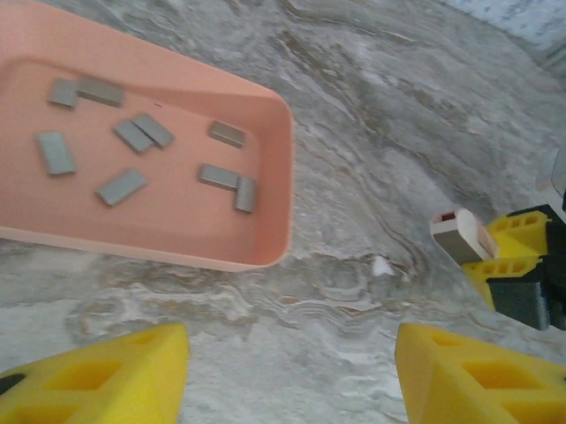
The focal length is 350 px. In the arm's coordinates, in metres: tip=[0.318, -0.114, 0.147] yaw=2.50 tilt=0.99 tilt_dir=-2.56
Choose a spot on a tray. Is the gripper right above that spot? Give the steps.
Tray: pixel (181, 225)
Spot straight below the gripper: (187, 363)
Offset right in the image ≈ -0.015 m
Offset up in the image ≈ 0.084 m
Image right, in the arm's axes = (cos(yaw), sin(yaw)) = (cos(2.50), sin(2.50)) = (-0.801, 0.598)
Image up, in the arm's axes = (-sin(yaw), cos(yaw)) = (-0.598, -0.801)
Move = offset right · image right + offset up · image up = -0.015 · (-0.801, 0.598) + 0.084 · (-0.598, -0.801) = (-0.038, -0.076) m
Target = tip + move = (0.318, -0.114) + (-0.038, -0.076) = (0.280, -0.190) m
Length of the move = √((-0.038)² + (-0.076)²) = 0.085 m
Lined up (within 0.02 m)? 0.085 ≥ 0.02, so no
